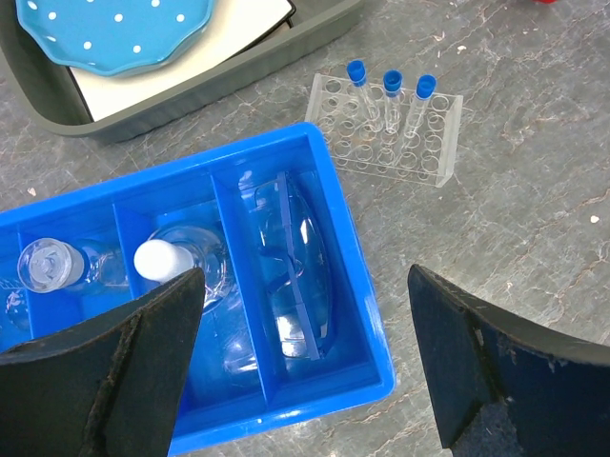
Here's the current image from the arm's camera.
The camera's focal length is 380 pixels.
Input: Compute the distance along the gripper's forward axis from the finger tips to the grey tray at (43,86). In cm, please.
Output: Around 25 cm
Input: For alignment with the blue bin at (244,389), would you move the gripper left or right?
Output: Left
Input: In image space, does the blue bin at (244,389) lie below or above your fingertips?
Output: Below
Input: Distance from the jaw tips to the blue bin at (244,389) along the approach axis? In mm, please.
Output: Around 18 mm
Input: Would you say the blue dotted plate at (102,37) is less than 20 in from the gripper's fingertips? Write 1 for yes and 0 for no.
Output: 1
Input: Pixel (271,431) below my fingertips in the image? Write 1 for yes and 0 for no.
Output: 1
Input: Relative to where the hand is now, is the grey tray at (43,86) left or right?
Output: Left
